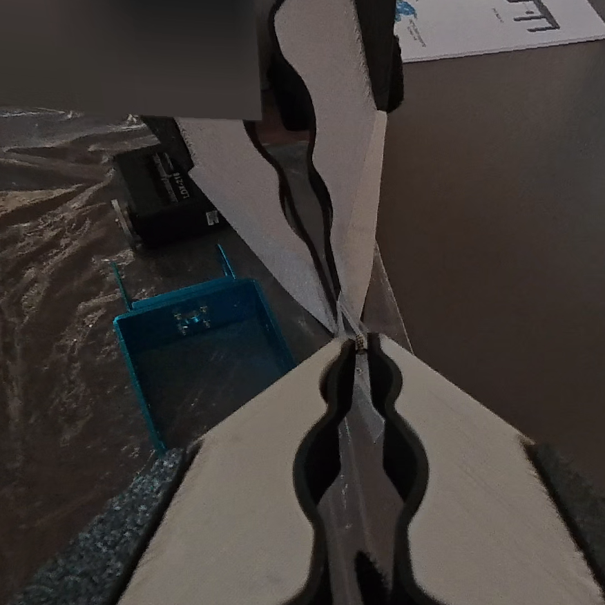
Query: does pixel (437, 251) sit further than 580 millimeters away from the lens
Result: no
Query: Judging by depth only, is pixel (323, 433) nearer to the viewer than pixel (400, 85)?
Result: yes
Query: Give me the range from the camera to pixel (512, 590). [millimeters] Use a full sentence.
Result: The photo places pixel (512, 590) at a depth of 63 millimeters.
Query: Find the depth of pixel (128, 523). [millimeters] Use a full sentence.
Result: The photo places pixel (128, 523) at a depth of 80 millimeters.
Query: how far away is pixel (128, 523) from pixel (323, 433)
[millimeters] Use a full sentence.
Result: The distance of pixel (323, 433) from pixel (128, 523) is about 35 millimeters.
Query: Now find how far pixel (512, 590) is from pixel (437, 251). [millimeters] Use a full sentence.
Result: Pixel (512, 590) lies at a distance from pixel (437, 251) of about 220 millimeters.
